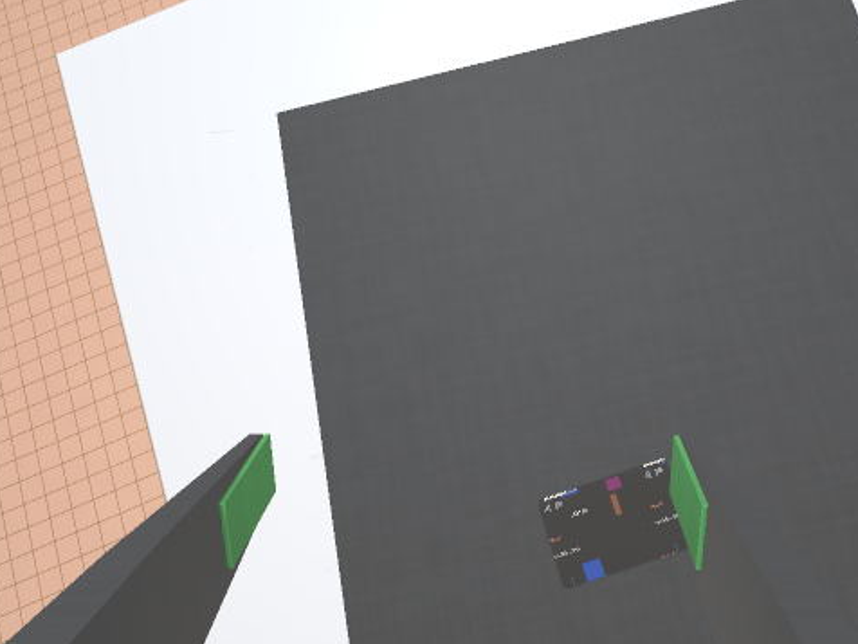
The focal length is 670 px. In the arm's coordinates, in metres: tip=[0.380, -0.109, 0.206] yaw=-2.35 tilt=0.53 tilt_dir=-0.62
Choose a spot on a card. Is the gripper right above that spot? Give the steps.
Card: at (613, 524)
Spot straight below the gripper: (542, 431)
Error right in the image ≈ 0.045 m
Error up in the image ≈ -0.055 m
Image right, in the arm's axes = (cos(yaw), sin(yaw)) = (cos(-2.35), sin(-2.35)) = (-0.703, -0.711)
Image up, in the arm's axes = (-sin(yaw), cos(yaw)) = (0.711, -0.703)
Move = error right · image right + error up · image up = 0.045 · (-0.703, -0.711) + (-0.055) · (0.711, -0.703) = (-0.071, 0.007) m
New position = tip + move = (0.380, -0.109) + (-0.071, 0.007) = (0.309, -0.102) m
Length of the move = √((-0.071)² + 0.007²) = 0.071 m
Lined up (within 0.02 m)? 0.071 ≥ 0.02, so no
